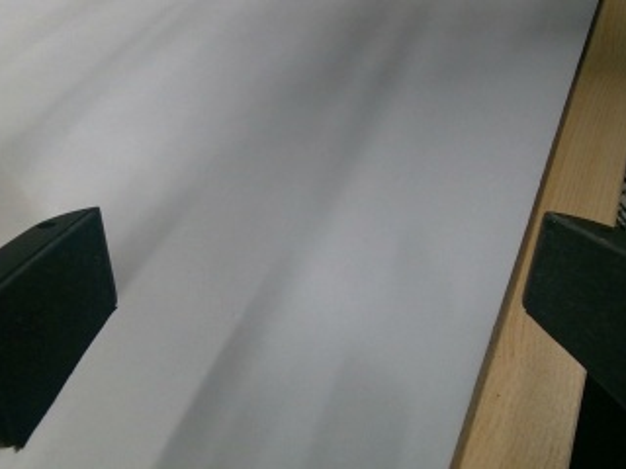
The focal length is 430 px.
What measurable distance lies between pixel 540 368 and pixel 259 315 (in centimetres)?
8.9

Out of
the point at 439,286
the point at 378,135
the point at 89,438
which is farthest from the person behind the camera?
the point at 378,135

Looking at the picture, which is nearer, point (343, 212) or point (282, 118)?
point (343, 212)

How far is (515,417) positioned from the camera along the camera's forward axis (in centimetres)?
12.7

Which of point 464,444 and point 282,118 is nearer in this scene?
point 464,444

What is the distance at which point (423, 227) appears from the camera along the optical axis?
0.16 metres

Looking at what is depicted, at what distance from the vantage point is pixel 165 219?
0.16 m

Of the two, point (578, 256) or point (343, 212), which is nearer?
point (578, 256)

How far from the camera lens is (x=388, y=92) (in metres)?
0.20

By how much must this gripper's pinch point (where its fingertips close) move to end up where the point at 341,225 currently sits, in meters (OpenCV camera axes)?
(0.007, -0.005, 0.050)

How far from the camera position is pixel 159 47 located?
8.99 inches

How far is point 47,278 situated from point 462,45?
22.1cm

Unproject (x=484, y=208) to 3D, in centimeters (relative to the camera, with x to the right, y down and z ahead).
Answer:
(6.5, -1.0, 16.5)

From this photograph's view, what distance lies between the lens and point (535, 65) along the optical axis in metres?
0.21

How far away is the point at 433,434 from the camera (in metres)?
0.12

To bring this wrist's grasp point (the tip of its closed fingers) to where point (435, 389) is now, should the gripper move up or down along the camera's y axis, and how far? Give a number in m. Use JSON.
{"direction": "down", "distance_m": 0.044}

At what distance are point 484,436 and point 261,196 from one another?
0.11 m

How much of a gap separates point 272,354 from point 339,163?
0.279ft

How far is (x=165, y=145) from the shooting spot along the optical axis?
18.7cm

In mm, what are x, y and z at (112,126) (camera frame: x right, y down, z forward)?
(-95, -51, 195)

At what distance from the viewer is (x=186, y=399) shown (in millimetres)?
127

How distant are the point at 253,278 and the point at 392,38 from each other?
15.6cm

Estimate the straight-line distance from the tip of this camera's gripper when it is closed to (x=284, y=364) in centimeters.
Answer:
4.6

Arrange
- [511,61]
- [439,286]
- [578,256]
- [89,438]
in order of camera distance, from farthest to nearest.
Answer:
[511,61]
[439,286]
[89,438]
[578,256]

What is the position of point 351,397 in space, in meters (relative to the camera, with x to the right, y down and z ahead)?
(0.011, 0.049, 0.127)

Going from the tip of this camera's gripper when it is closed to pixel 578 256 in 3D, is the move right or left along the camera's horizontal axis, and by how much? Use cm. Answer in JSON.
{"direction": "right", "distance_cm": 4.6}

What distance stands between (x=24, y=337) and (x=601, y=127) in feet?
0.76
